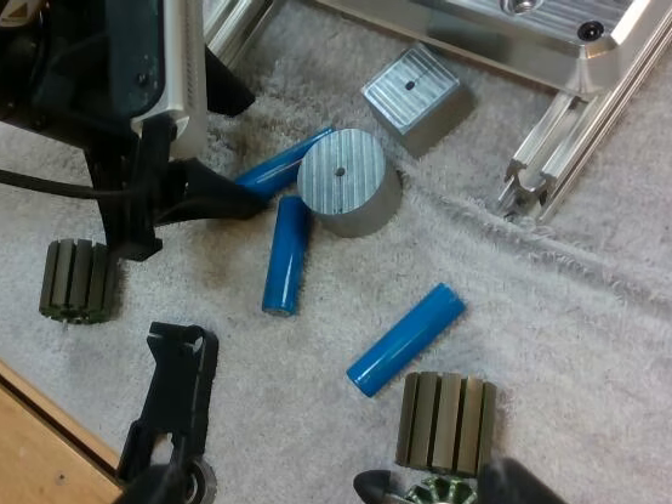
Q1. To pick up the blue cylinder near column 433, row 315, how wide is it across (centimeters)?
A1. 1.7 cm

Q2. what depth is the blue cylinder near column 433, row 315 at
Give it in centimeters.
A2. 35.1 cm

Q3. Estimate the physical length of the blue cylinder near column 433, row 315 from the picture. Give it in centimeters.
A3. 6.3 cm

